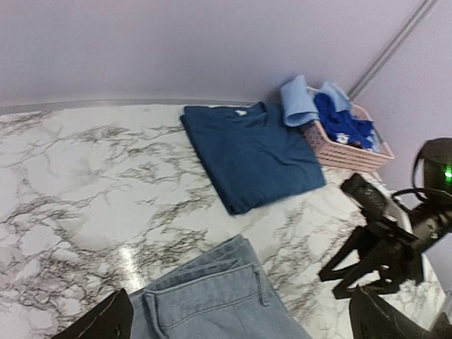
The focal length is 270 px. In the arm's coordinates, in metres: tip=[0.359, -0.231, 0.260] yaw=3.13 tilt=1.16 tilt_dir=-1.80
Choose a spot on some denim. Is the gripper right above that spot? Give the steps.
Denim: at (218, 306)
Going straight down, the gripper lands at: (160, 331)
Gap right in the picture ≈ 0.068 m
Gap up in the picture ≈ 0.037 m
Picture right, in the arm's axes = (cos(yaw), sin(yaw)) = (cos(3.13), sin(3.13)) = (-1.000, 0.012)
Picture up, in the arm's axes = (-sin(yaw), cos(yaw)) = (-0.012, -1.000)
Move = gap right × picture right + gap up × picture up = 0.068 × (-1.000, 0.012) + 0.037 × (-0.012, -1.000) = (-0.068, -0.036) m
Goal = tip + move = (0.359, -0.231) + (-0.068, -0.036) = (0.291, -0.267) m
Distance to move = √((-0.068)² + (-0.036)²) = 0.077 m
Lined up (within 0.02 m)? 0.077 ≥ 0.02, so no
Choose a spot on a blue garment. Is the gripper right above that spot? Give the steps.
Blue garment: at (259, 161)
Going straight down, the gripper lands at: (160, 331)
Gap right in the picture ≈ 0.152 m
Gap up in the picture ≈ 0.313 m
Picture right, in the arm's axes = (cos(yaw), sin(yaw)) = (cos(3.13), sin(3.13)) = (-1.000, 0.012)
Picture up, in the arm's axes = (-sin(yaw), cos(yaw)) = (-0.012, -1.000)
Move = gap right × picture right + gap up × picture up = 0.152 × (-1.000, 0.012) + 0.313 × (-0.012, -1.000) = (-0.156, -0.311) m
Goal = tip + move = (0.359, -0.231) + (-0.156, -0.311) = (0.203, -0.542) m
Distance to move = √((-0.156)² + (-0.311)²) = 0.348 m
Lined up (within 0.02 m)? 0.348 ≥ 0.02, so no
